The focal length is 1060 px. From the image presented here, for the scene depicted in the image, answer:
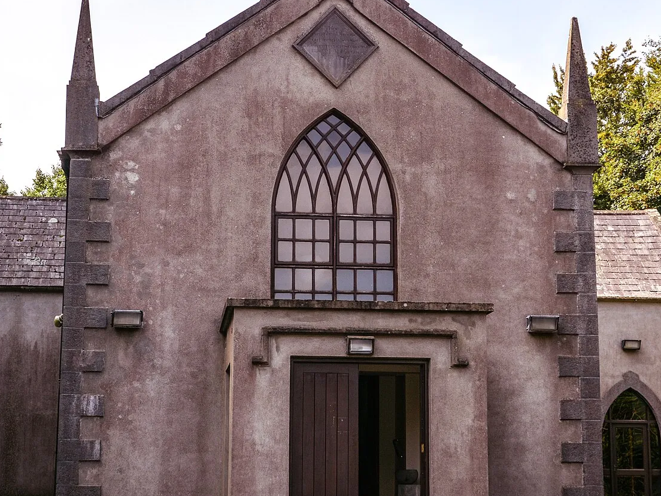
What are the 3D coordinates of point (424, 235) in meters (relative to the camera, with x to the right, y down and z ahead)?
(1.41, -0.19, 16.05)

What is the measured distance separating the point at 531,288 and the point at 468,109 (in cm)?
293

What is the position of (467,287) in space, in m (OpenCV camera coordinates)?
(2.05, 0.59, 15.98)

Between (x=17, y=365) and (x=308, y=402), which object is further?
(x=17, y=365)

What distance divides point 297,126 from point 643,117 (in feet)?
79.2

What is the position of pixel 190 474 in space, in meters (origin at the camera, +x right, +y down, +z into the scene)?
(-1.98, 3.19, 15.11)

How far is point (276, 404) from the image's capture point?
13.9 metres

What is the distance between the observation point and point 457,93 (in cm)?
1654

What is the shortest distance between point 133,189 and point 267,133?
2168 mm

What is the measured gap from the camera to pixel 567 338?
52.2 feet

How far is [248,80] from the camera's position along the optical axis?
16.2 metres

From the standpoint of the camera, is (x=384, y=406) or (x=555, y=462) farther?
(x=384, y=406)

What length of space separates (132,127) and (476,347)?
19.8 ft

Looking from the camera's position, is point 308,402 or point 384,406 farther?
point 384,406

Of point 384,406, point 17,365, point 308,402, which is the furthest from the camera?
point 17,365

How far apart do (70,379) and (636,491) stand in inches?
500

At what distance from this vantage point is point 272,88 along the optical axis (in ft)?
53.3

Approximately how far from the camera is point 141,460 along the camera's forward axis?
15.1 metres

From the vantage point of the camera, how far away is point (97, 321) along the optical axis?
15.3 meters

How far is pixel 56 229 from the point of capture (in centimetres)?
2476

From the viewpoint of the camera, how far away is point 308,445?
46.0ft

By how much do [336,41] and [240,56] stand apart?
1516 millimetres

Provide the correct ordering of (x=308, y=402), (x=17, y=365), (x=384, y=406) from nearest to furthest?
(x=308, y=402), (x=384, y=406), (x=17, y=365)
